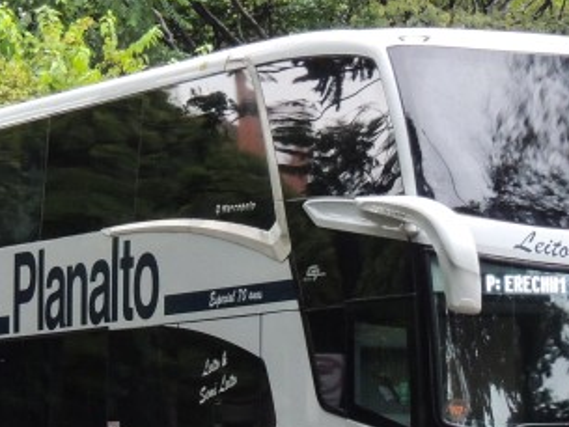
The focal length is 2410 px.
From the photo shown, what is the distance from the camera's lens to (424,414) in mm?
16016

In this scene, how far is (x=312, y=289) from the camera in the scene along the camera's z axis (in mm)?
17104

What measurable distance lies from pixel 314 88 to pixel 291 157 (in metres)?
0.52

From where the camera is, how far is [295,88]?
693 inches

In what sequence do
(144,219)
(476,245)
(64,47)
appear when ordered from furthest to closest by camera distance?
(64,47), (144,219), (476,245)

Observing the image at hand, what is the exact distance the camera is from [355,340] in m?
16.7

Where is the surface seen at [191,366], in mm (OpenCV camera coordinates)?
(-719, 1179, 18539)

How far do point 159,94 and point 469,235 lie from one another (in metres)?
4.46

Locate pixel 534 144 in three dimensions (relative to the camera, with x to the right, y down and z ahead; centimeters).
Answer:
(173, -48, 1667)

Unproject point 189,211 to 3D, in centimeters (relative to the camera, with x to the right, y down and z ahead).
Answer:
(-73, -1, 1853)

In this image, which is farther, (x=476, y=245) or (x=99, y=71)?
(x=99, y=71)

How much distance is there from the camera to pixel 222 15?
39.9 meters

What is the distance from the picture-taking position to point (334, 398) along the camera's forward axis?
16904mm

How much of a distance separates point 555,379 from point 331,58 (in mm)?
2906

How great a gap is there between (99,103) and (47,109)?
834 millimetres

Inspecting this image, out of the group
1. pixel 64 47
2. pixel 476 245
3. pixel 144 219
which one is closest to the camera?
pixel 476 245

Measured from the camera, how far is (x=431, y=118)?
16.5 metres

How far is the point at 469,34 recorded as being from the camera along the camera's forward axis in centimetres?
1713

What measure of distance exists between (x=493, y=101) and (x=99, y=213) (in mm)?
4229

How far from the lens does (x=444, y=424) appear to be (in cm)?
1588

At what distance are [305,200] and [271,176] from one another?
53 cm

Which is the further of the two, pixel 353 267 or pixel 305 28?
pixel 305 28

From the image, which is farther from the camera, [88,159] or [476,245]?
[88,159]
